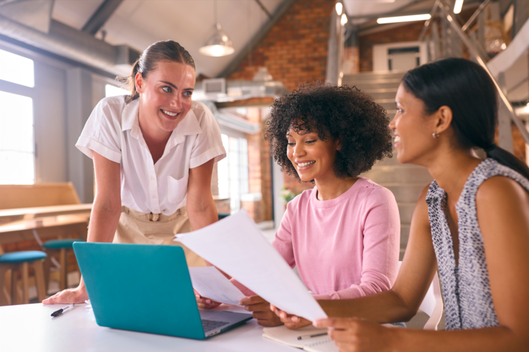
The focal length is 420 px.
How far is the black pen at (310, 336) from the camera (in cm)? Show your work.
Opposite edges: (296, 338), (327, 333)
True size across the line of sight: about 6.0 cm
Apparent size = sqrt((327 - 296)^2 + (338 - 333)^2) = 31 px
Depth = focal length * true size / apparent size = 420 * 6.0 / 31 = 81.3 cm
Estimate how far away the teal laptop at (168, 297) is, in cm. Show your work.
Opposite edges: (87, 293), (251, 315)
True size across the line of sight: about 32.3 cm
Apparent size = sqrt((251 - 87)^2 + (315 - 293)^2) = 165 px
Depth = focal length * true size / apparent size = 420 * 32.3 / 165 = 82.2 cm
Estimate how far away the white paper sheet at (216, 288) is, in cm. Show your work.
Opposite edges: (194, 267), (236, 305)
True size across the line of sight: about 12.1 cm
Apparent size = sqrt((236 - 194)^2 + (305 - 267)^2) = 57 px
Depth = focal length * true size / apparent size = 420 * 12.1 / 57 = 89.2 cm
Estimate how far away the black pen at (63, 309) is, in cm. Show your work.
Opposite edges: (50, 315), (74, 304)
True size across the line of sight: about 6.4 cm
Apparent size = sqrt((74 - 50)^2 + (315 - 304)^2) = 26 px
Depth = focal length * true size / apparent size = 420 * 6.4 / 26 = 103.4 cm
